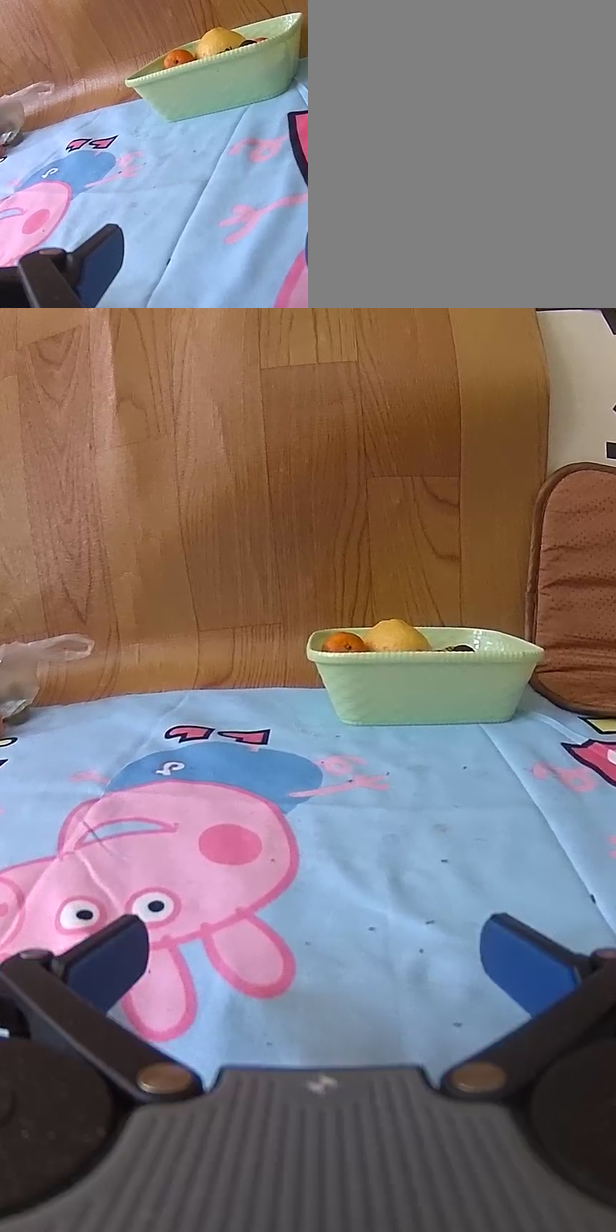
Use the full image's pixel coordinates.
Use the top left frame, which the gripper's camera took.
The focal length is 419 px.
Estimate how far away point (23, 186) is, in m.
0.39
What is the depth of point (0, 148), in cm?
56.8
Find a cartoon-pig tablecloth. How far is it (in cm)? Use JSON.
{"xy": [200, 165], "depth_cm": 29.1}
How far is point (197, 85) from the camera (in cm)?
37.1
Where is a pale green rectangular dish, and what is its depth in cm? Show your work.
Location: (223, 87)
Endpoints: (140, 95), (298, 50)
Apparent size = √((298 − 140)² + (95 − 50)²) = 164 px
Real size ≈ 15.3 cm
Depth = focal length × real size / apparent size = 419 × 15.3 / 164 = 39.1 cm
